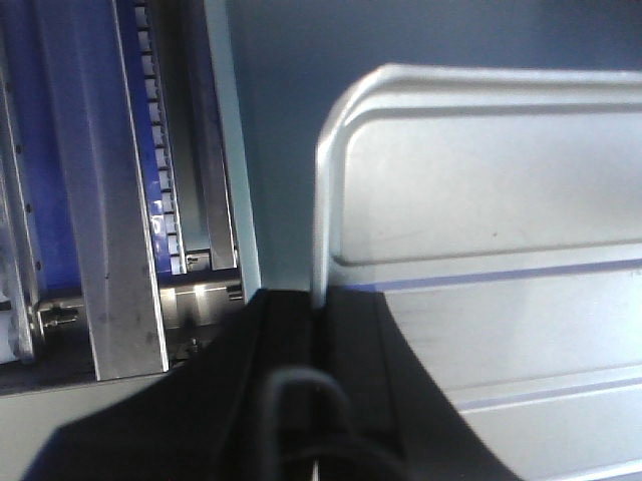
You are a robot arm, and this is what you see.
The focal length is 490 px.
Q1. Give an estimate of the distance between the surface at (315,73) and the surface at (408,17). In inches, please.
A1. 2.5 in or so.

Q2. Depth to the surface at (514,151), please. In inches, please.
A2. Around 5.5 in.

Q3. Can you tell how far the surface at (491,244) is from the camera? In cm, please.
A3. Maybe 14.9 cm.

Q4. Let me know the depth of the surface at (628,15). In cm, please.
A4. The depth is 29.9 cm.

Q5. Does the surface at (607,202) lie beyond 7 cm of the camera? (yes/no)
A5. yes

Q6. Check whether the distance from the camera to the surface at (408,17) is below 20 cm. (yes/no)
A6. no

